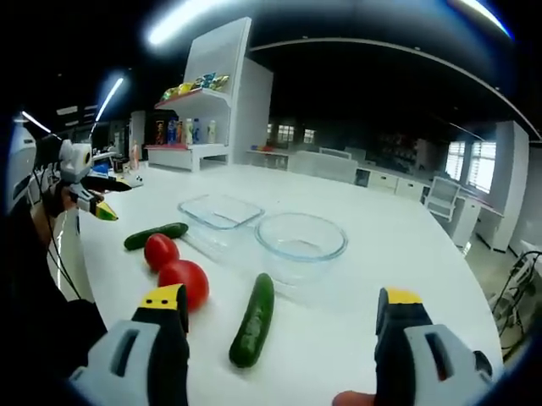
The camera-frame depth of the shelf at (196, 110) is 1222 mm.
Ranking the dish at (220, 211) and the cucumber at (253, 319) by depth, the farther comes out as the dish.
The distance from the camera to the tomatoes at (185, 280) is 182 mm.
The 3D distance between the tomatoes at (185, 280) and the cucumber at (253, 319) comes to 95 mm.
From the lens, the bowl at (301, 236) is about 402 mm away.
